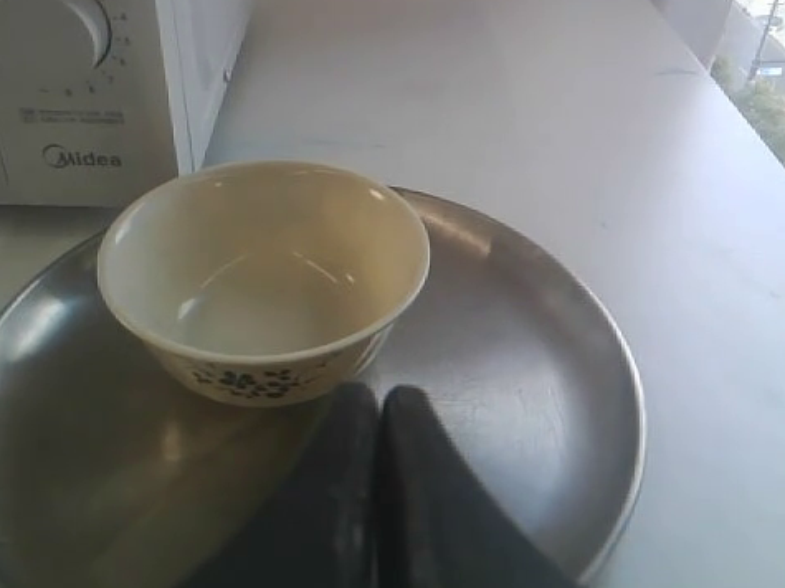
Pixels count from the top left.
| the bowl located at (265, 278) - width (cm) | 12 |
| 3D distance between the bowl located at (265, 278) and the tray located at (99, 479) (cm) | 12 |
